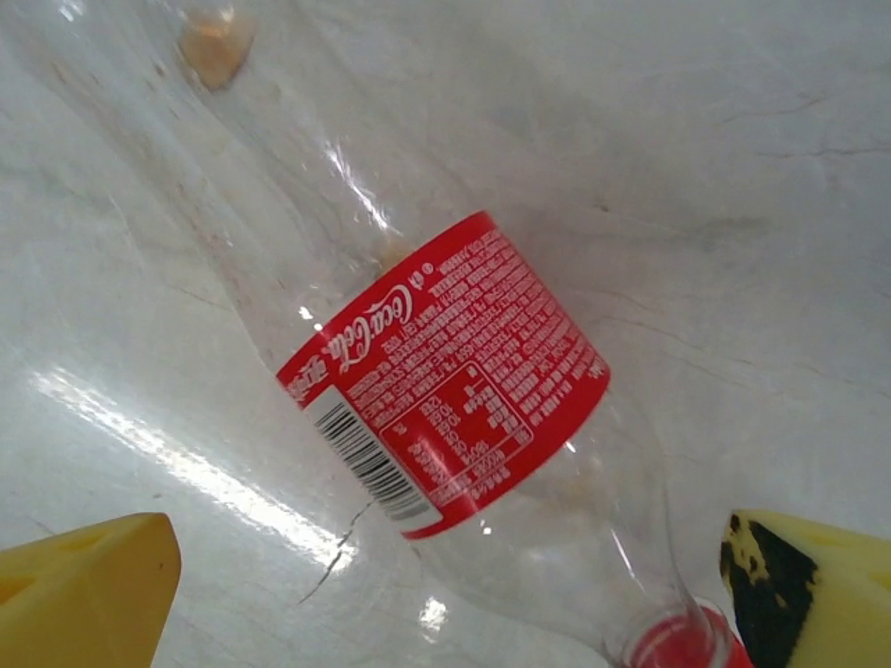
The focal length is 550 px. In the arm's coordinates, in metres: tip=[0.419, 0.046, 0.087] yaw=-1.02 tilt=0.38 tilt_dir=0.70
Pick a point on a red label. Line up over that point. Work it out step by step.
Red label: pixel (453, 376)
Where the gripper would land: (450, 516)
Offset right in the picture ~ 0.001 m
Offset up in the picture ~ 0.027 m
Picture right, in the arm's axes = (cos(yaw), sin(yaw)) = (cos(-1.02), sin(-1.02)) = (0.523, -0.852)
Picture up, in the arm's axes = (-sin(yaw), cos(yaw)) = (0.852, 0.523)
Move = offset right * picture right + offset up * picture up = 0.001 * (0.523, -0.852) + 0.027 * (0.852, 0.523) = (0.024, 0.013) m
Goal = tip + move = (0.419, 0.046) + (0.024, 0.013) = (0.443, 0.059) m
Distance to move = sqrt(0.024**2 + 0.013**2) = 0.027 m
Lined up already (within 0.02 m)? 0.027 >= 0.02, so no
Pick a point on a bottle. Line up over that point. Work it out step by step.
Bottle: pixel (432, 358)
Where the gripper would land: (450, 516)
Offset right in the picture ~ -0.003 m
Offset up in the picture ~ 0.030 m
Picture right, in the arm's axes = (cos(yaw), sin(yaw)) = (cos(-1.02), sin(-1.02)) = (0.523, -0.852)
Picture up, in the arm's axes = (-sin(yaw), cos(yaw)) = (0.852, 0.523)
Move = offset right * picture right + offset up * picture up = -0.003 * (0.523, -0.852) + 0.030 * (0.852, 0.523) = (0.024, 0.018) m
Goal = tip + move = (0.419, 0.046) + (0.024, 0.018) = (0.443, 0.064) m
Distance to move = sqrt(0.024**2 + 0.018**2) = 0.030 m
Lined up already (within 0.02 m)? 0.030 >= 0.02, so no
